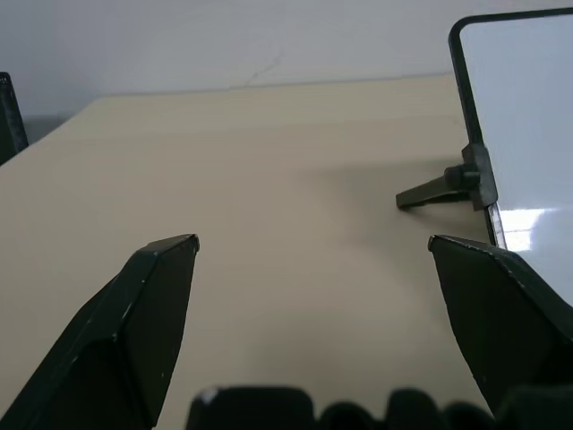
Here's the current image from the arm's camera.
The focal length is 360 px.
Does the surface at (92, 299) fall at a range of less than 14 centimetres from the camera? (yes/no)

Yes

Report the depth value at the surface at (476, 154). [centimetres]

Roughly 20.1 centimetres

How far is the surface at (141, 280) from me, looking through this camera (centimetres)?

Roughly 6.8 centimetres

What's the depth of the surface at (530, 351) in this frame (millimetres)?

Roughly 64 millimetres

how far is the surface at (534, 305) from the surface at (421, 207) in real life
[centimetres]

Roughly 23.1 centimetres

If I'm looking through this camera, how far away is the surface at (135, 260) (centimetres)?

Roughly 7.3 centimetres

